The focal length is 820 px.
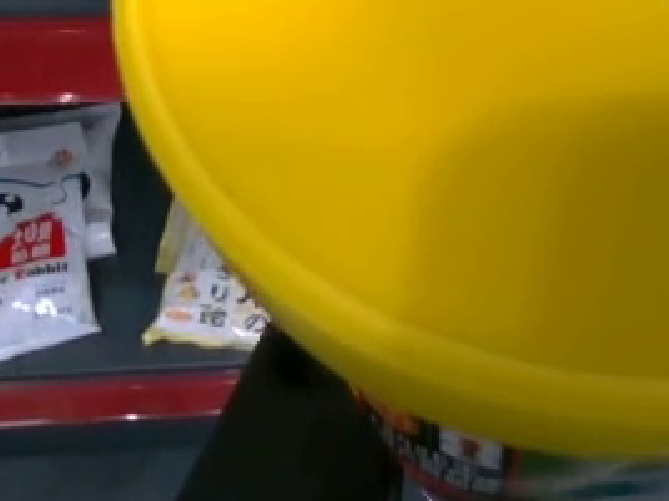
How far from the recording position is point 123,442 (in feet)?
3.786

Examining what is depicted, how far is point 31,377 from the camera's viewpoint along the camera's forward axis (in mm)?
773

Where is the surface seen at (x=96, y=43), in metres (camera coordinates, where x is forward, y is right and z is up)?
(0.397, -0.108, 0.096)

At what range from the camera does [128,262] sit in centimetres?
81.4

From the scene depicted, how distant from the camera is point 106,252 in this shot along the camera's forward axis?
806 millimetres

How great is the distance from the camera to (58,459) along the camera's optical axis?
1.159 metres

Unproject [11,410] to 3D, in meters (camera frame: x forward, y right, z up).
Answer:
(0.786, -0.273, -0.136)

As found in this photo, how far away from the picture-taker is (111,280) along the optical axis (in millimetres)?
807

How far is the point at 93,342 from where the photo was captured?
2.553 feet

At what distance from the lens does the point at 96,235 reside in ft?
2.635

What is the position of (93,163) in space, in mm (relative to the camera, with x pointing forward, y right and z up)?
(842, -228, 85)

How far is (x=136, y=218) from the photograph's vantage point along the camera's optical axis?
0.839 meters
